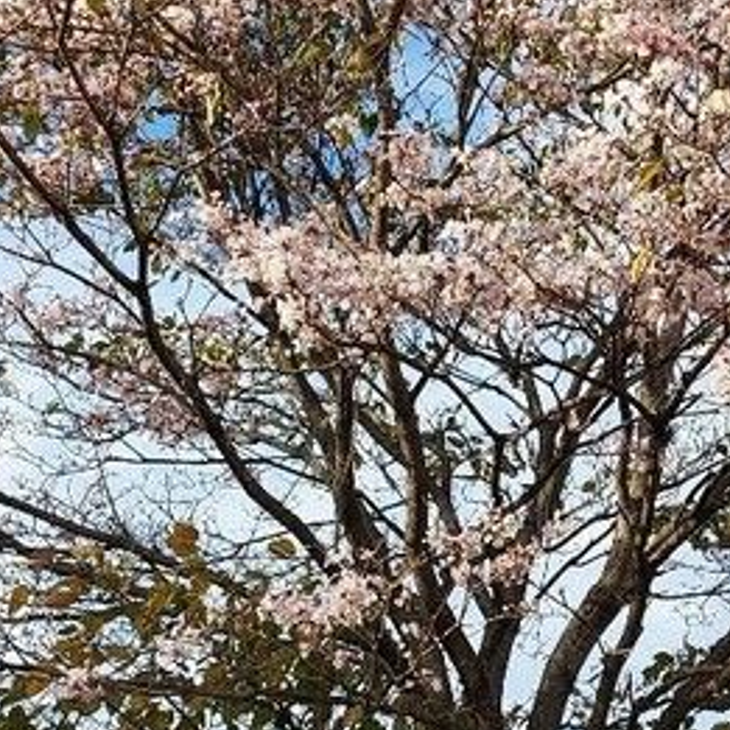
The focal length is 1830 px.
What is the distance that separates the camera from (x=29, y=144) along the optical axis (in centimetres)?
825

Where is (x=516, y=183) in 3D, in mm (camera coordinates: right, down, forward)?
(567, -676, 6919)

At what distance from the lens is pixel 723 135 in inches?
244

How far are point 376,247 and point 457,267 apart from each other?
0.75 metres

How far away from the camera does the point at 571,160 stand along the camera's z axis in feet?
20.9

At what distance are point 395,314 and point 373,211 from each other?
677mm

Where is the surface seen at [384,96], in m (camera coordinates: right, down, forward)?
(0.09, -1.14, 7.97)

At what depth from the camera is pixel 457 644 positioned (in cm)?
768

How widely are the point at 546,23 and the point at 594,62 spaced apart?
25 centimetres

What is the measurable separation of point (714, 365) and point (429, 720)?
166 centimetres

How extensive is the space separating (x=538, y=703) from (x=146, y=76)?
3228mm

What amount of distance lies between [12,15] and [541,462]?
9.57 ft

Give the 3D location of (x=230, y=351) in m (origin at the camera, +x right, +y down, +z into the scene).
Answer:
(-0.63, -0.06, 8.70)

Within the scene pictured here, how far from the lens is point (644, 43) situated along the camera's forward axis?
6517 mm

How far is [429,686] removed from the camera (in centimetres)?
727

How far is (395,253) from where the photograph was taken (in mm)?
7613

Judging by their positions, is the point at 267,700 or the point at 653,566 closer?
the point at 267,700

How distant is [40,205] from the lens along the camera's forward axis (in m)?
8.41

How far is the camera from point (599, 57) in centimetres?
735

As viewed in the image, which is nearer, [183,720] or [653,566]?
[183,720]

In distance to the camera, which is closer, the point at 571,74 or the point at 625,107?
the point at 625,107
